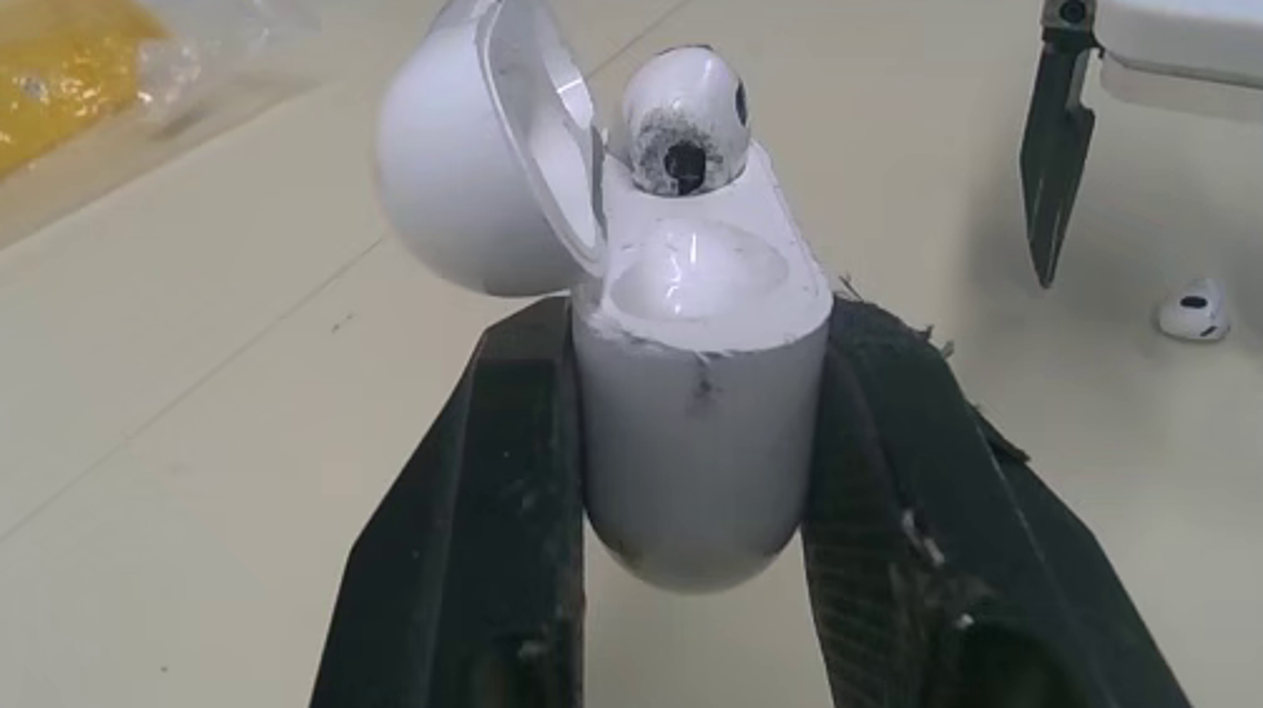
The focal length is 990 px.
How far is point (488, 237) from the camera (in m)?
0.078
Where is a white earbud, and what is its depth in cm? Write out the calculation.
Position in the image: (1191, 315)
Edges: (1158, 311), (1226, 311)
Apparent size = 1226 - 1158 = 68 px
Actual size ≈ 1.8 cm
Depth = focal length · actual size / apparent size = 990 · 1.8 / 68 = 26.2 cm
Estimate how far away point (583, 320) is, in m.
0.076
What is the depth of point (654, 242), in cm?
7.9
